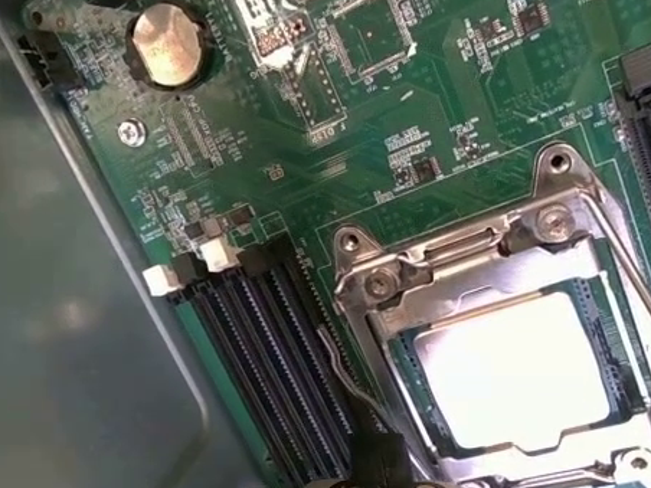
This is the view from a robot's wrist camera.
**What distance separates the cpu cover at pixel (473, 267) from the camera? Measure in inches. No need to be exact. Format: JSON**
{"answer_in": 6}

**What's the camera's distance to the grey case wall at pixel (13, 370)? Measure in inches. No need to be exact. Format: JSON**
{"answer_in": 5}

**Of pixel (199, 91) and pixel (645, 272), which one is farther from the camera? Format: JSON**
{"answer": "pixel (199, 91)"}

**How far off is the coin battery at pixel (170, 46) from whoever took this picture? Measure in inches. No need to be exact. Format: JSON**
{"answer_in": 6}

